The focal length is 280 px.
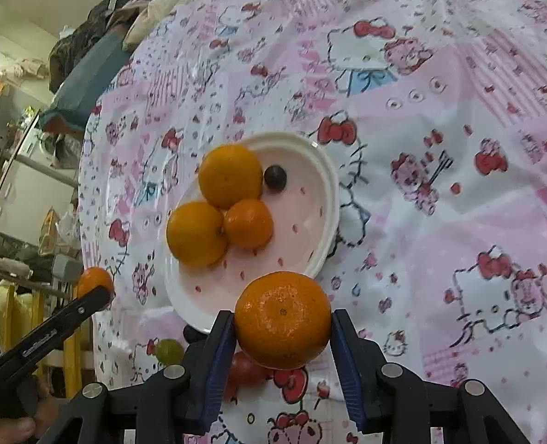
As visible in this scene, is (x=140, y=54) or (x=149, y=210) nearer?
(x=149, y=210)

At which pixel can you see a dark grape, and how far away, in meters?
(275, 178), 0.265 meters

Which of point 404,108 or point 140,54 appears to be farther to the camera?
point 140,54

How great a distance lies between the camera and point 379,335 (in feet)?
0.541

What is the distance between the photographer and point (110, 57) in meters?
0.606

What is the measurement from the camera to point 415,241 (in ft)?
0.596

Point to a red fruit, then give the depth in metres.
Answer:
(246, 370), 0.196 metres

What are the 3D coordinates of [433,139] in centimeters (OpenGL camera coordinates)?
(12.3, 6.7, -19.0)

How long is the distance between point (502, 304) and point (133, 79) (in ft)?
2.265

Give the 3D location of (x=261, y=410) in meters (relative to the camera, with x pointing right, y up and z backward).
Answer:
(-0.010, -0.146, -0.186)

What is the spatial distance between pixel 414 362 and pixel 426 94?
208 millimetres

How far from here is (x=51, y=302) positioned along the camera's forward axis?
1.644 metres

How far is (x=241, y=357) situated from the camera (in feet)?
0.670

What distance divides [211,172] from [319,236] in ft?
0.378

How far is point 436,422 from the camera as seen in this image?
2.17 inches

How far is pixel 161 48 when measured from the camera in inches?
21.66

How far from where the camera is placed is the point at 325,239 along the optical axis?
19.5 cm

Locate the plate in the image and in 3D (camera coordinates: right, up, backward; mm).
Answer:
[327, 198], at (41, 19, -216)

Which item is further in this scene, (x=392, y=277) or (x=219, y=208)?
(x=219, y=208)

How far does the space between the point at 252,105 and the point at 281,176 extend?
12.5 cm
